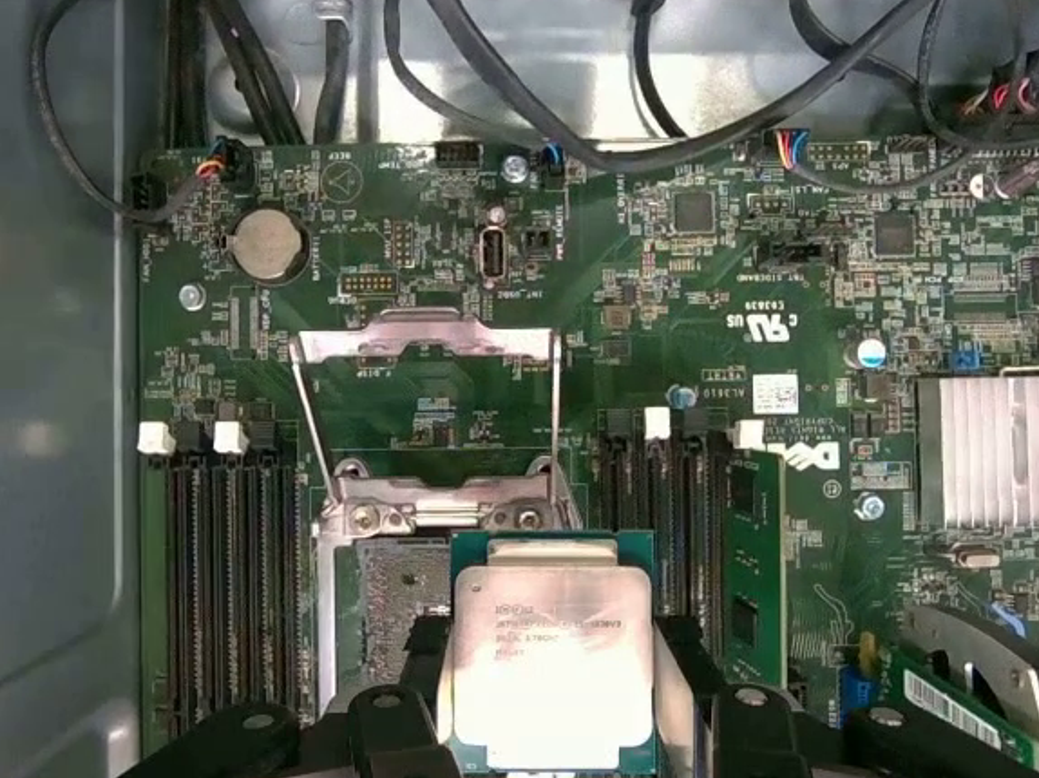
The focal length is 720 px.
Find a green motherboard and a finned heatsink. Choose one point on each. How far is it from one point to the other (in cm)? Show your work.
Green motherboard: at (721, 292), depth ~ 20.7 cm
Finned heatsink: at (1007, 442), depth ~ 19.5 cm
Difference across the image ~ 8.7 cm
Depth difference = 20.7 - 19.5 = 1.2 cm
Straight-line distance = sqrt(difference across the image**2 + depth difference**2) = sqrt(8.7**2 + 1.2**2) = 8.8 cm
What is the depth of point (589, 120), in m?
0.223
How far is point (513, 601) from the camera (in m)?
0.156
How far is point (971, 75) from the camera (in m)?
0.213
